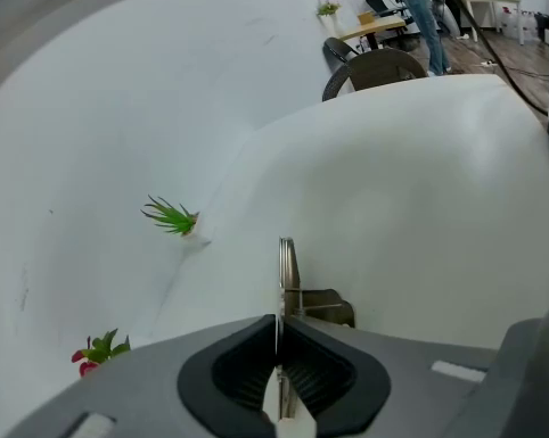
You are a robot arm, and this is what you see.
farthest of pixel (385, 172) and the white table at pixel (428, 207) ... Pixel (385, 172).
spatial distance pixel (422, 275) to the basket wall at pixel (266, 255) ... Not in frame.
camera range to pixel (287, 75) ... 63.1 cm.
